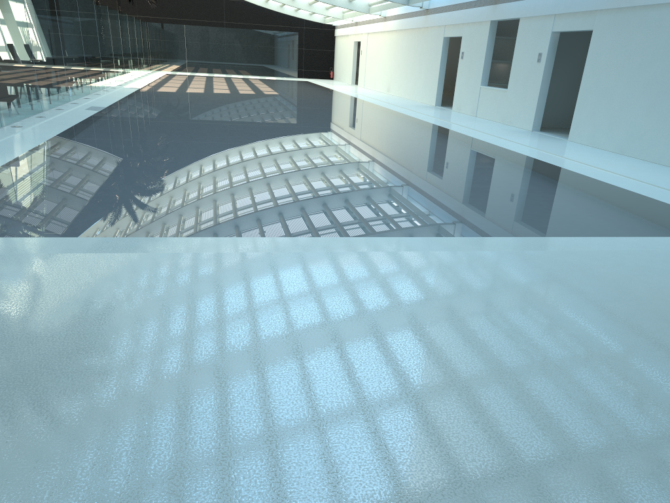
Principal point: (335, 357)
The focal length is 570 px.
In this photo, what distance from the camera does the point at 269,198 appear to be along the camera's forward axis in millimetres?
6621

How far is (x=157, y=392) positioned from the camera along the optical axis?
2.71 metres

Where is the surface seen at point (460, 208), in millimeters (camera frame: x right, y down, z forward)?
(1480, -1751, 6705)

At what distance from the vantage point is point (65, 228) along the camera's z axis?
5.13 metres

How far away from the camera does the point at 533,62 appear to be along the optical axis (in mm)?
14666

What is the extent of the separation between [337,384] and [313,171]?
20.2 feet

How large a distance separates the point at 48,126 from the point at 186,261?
8.72 m

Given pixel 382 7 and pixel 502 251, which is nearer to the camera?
pixel 502 251

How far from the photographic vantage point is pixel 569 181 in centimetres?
871

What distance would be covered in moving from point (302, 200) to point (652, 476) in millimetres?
5141

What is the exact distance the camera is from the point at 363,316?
12.0ft

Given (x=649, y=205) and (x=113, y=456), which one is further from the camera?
(x=649, y=205)

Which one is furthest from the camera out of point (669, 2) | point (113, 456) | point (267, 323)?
point (669, 2)

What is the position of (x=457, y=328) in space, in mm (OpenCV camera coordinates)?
(765, -183, 3559)

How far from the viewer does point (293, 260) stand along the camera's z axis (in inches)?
179

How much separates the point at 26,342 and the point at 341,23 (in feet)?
128

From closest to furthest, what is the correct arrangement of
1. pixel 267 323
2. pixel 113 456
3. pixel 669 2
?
1. pixel 113 456
2. pixel 267 323
3. pixel 669 2

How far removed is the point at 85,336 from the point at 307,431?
152cm

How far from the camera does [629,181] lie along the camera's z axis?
29.3ft

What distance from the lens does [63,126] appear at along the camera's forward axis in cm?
1108

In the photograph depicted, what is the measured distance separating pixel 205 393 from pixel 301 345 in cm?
71

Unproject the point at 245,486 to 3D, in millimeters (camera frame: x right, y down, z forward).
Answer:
(-339, 487, 2164)

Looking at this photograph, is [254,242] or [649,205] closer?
[254,242]
